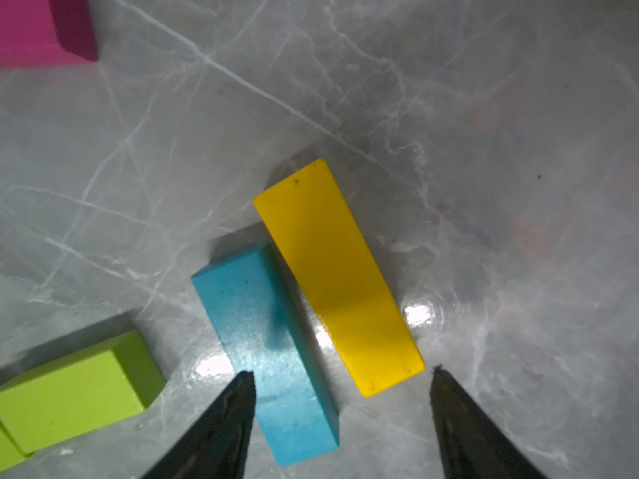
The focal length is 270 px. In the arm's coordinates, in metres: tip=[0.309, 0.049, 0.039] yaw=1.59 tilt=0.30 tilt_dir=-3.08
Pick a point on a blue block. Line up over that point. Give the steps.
Blue block: at (241, 289)
Going straight down, the gripper lands at: (334, 356)
Offset right in the image ≈ -0.036 m
Offset up in the image ≈ 0.028 m
Image right, in the arm's axes = (cos(yaw), sin(yaw)) = (cos(1.59), sin(1.59)) = (-0.019, 1.000)
Image up, in the arm's axes = (-sin(yaw), cos(yaw)) = (-1.000, -0.019)
Move = offset right * image right + offset up * image up = -0.036 * (-0.019, 1.000) + 0.028 * (-1.000, -0.019) = (-0.027, -0.037) m
New position = tip + move = (0.309, 0.049) + (-0.027, -0.037) = (0.282, 0.012) m
Distance to move = sqrt((-0.027)^2 + (-0.037)^2) = 0.046 m
Lined up before the move (within 0.02 m)? 0.046 >= 0.02, so no
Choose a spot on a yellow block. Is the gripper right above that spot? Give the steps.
Yellow block: at (303, 209)
Going straight down, the gripper lands at: (334, 356)
Offset right in the image ≈ -0.012 m
Offset up in the image ≈ 0.057 m
Image right, in the arm's axes = (cos(yaw), sin(yaw)) = (cos(1.59), sin(1.59)) = (-0.019, 1.000)
Image up, in the arm's axes = (-sin(yaw), cos(yaw)) = (-1.000, -0.019)
Move = offset right * image right + offset up * image up = -0.012 * (-0.019, 1.000) + 0.057 * (-1.000, -0.019) = (-0.057, -0.013) m
New position = tip + move = (0.309, 0.049) + (-0.057, -0.013) = (0.252, 0.036) m
Distance to move = sqrt((-0.057)^2 + (-0.013)^2) = 0.058 m
Lined up (within 0.02 m)? 0.058 >= 0.02, so no
